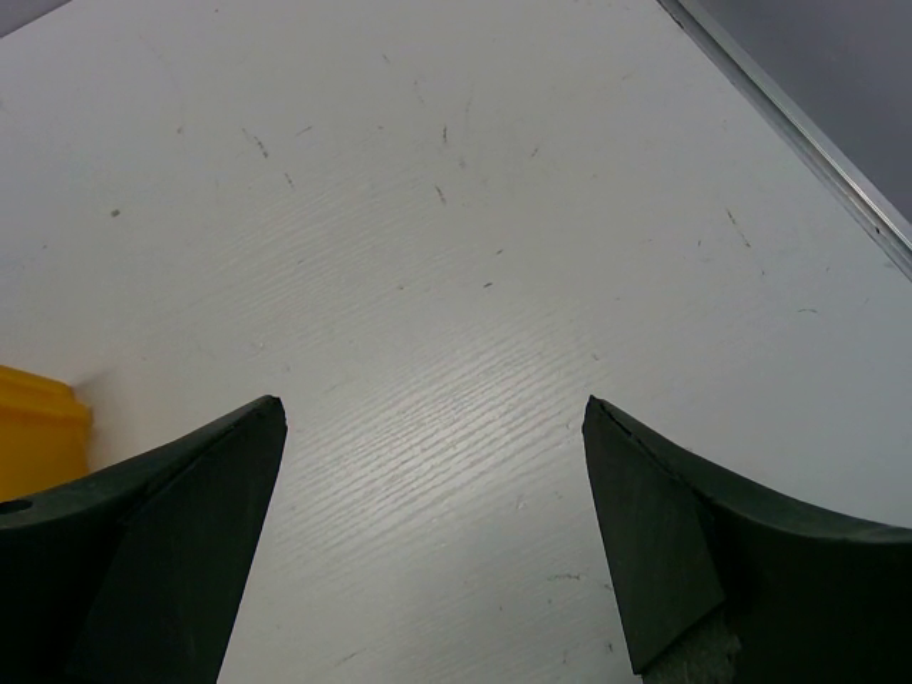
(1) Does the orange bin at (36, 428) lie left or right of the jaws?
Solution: Left.
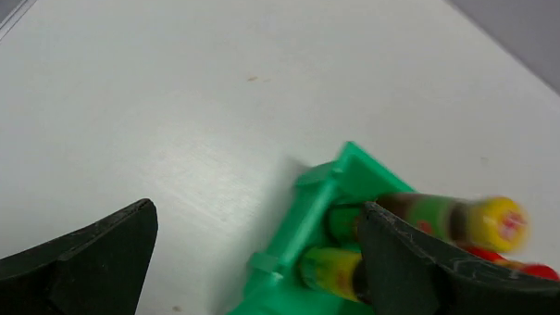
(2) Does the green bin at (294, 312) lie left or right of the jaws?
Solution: Right.
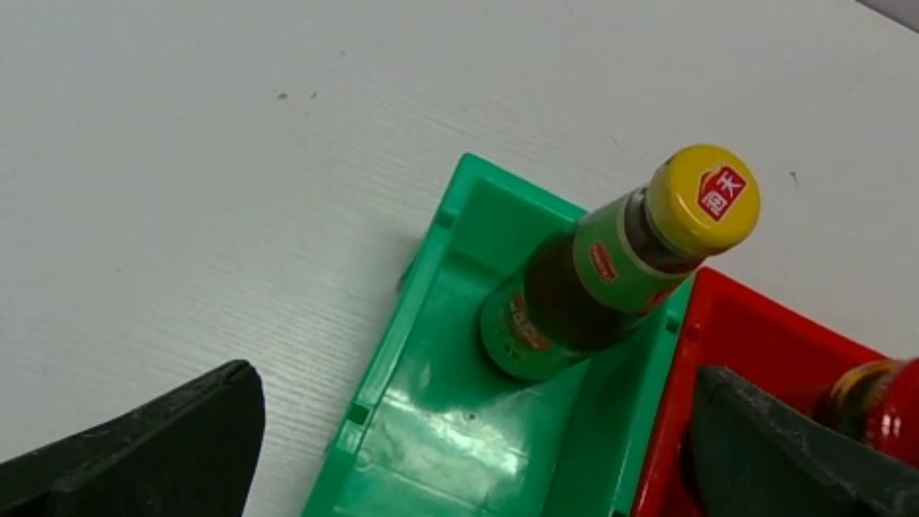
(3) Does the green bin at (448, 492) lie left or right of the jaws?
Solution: Left.
